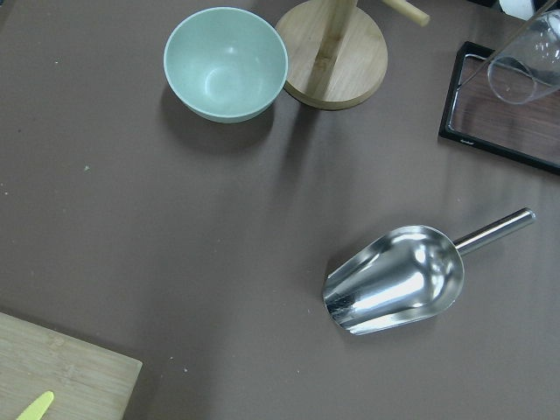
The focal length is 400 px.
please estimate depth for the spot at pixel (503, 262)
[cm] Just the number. 46.9
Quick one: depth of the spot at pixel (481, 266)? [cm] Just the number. 46.6
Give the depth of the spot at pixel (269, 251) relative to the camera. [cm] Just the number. 44.9
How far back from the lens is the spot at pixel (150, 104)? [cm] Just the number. 47.4
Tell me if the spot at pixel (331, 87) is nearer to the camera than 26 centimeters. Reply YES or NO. NO
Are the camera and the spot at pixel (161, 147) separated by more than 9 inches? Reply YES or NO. YES
